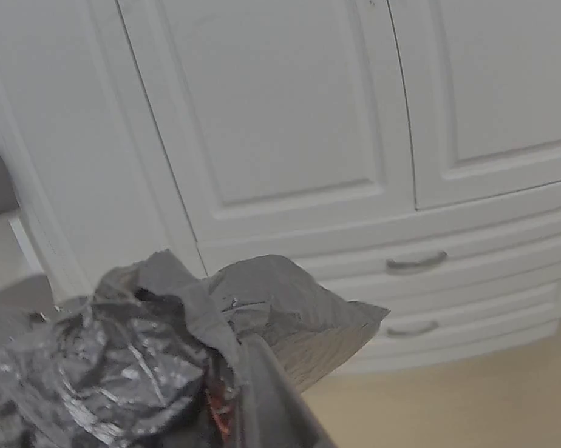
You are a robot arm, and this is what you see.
For point <41, 231> versus point <27, 4>, the deeper object is point <41, 231>.
For point <491, 245> versus point <326, 10>, the deeper object is point <491, 245>.
For point <458, 405> versus point <368, 52>, the deeper object is point <458, 405>.
